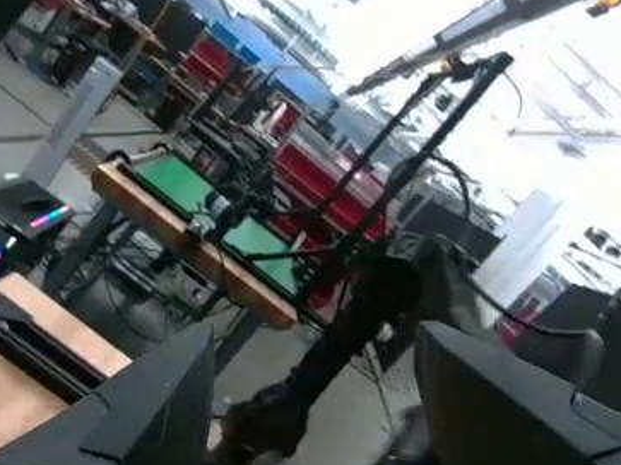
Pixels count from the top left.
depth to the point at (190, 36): 4.93 m
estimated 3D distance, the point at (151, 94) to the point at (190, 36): 0.62 m
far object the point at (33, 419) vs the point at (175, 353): the point at (33, 419)
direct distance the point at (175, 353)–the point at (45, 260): 2.04 m
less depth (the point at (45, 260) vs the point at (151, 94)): the point at (45, 260)
